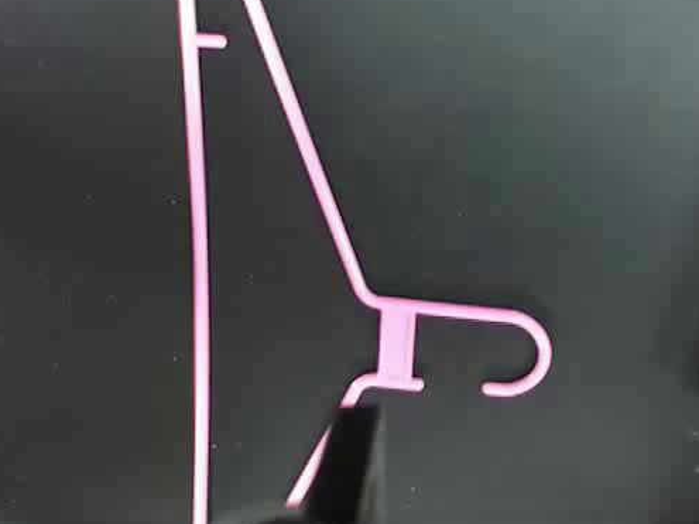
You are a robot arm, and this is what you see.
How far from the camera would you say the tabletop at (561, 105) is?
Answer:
Around 0.516 meters
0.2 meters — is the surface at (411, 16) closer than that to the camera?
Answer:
No
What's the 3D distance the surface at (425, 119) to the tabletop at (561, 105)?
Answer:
Around 0.069 meters
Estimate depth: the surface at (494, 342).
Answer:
Around 0.572 meters
